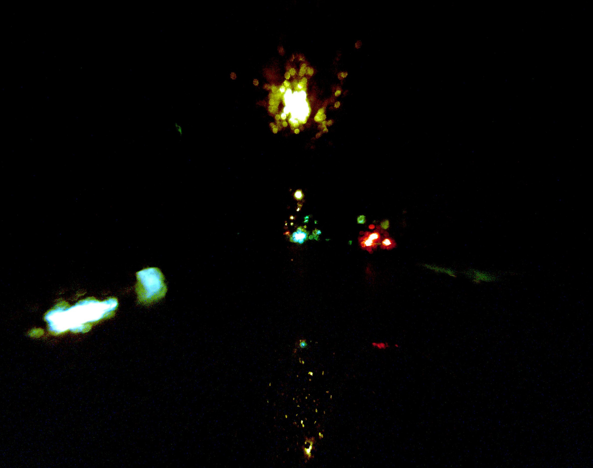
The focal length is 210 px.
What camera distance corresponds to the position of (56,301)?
95.0 inches

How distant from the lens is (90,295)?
2798mm

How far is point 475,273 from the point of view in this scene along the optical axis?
5361mm

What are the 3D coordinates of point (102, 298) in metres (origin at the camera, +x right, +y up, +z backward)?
(-2.65, -0.85, -2.83)

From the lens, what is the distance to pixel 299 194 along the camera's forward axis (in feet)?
124

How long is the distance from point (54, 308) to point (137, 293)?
1849 mm

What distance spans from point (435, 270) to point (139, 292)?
7763 mm

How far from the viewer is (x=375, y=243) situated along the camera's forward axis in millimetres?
13352

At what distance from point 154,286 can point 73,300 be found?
5.01ft

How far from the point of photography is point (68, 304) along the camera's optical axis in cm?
240

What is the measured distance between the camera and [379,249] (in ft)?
43.3

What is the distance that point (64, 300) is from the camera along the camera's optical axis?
2.49 metres

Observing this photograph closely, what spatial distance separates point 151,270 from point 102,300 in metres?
1.25

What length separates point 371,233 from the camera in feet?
77.1

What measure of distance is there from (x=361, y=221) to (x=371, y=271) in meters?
17.0

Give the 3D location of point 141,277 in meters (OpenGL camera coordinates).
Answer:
(-2.92, -0.77, -3.89)

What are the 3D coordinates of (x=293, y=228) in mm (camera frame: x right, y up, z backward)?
(-764, 1542, -41028)

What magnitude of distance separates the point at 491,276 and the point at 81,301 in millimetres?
7479
